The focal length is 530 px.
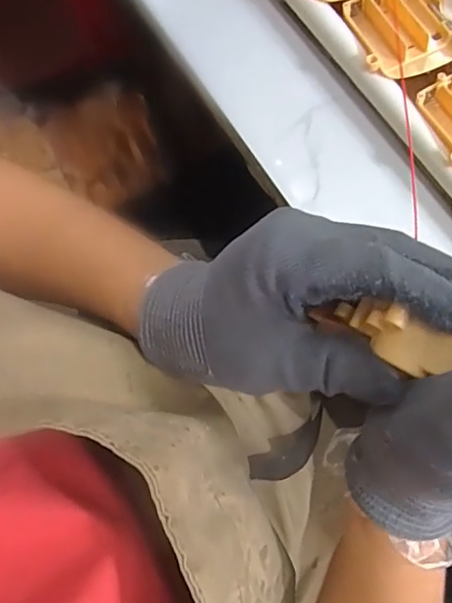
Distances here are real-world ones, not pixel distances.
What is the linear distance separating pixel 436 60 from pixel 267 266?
0.230 meters

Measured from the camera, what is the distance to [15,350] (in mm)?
225

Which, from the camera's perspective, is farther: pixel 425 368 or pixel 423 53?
pixel 423 53

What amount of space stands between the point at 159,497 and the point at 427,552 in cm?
11.7

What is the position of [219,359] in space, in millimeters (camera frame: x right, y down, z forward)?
(-2, 23, 217)

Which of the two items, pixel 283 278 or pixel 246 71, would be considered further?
pixel 246 71

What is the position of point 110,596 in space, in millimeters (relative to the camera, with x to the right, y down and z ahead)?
(-38, 100, 193)

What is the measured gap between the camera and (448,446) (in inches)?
6.59

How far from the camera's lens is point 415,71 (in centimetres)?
33.2

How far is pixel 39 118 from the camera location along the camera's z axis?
993mm

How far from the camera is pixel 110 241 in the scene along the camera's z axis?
28.0cm

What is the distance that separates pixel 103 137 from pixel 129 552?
0.952m

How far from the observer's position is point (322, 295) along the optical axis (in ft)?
0.642

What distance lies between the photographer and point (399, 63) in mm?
331

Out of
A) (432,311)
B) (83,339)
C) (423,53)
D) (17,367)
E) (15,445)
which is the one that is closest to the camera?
(432,311)

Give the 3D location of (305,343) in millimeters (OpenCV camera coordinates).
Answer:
(31, 16, 205)

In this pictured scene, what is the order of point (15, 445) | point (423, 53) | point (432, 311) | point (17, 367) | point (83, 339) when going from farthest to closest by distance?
point (423, 53)
point (83, 339)
point (17, 367)
point (15, 445)
point (432, 311)

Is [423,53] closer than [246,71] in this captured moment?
Yes

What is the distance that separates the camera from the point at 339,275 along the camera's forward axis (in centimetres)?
18.7

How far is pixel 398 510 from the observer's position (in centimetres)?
20.9

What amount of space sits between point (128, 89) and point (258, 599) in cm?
99.2

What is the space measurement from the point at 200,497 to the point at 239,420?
0.187 m

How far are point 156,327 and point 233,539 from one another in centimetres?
9.1
